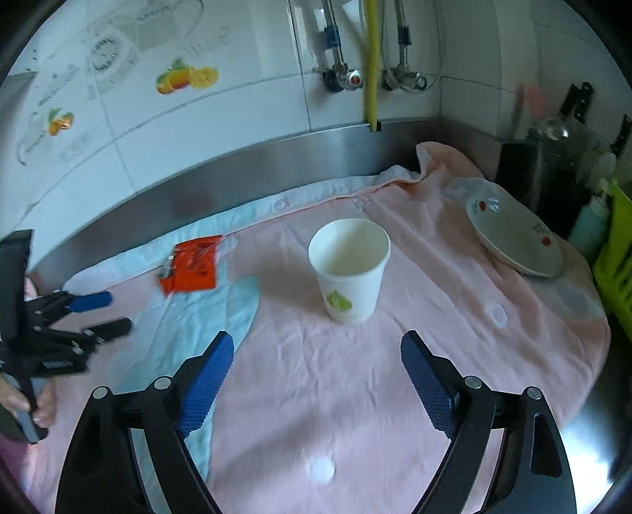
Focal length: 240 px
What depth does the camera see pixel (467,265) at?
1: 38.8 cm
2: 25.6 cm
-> 2
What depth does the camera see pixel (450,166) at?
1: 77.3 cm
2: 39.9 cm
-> 2
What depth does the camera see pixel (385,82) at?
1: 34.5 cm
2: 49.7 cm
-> 1
